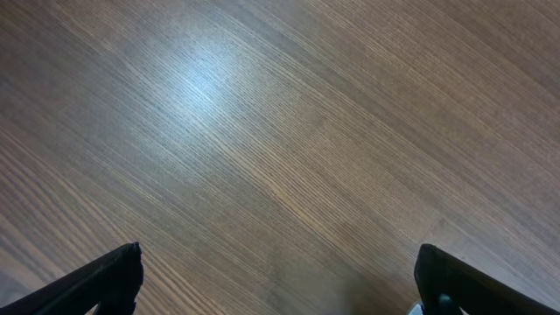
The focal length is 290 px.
Operator: How far away from the viewer does the surface at [369, 276] sit? Tell me briefly.
Robot: The depth is 29.9 cm.
Operator: At what distance from the camera does the surface at [56, 117] appear? Tell me briefly.
Robot: Somewhere near 29.4 cm.
Operator: Could you estimate how far the surface at [519, 280] is from the camera? Tell me briefly.
Robot: 30.5 cm.
Operator: Along the viewing direction, how far away is the surface at [88, 107]? Tell me briefly.
Robot: It's roughly 29.6 cm from the lens.
Operator: What's the depth of the surface at [94, 193] in this frame? Tell me briefly.
Robot: 29.1 cm, roughly.
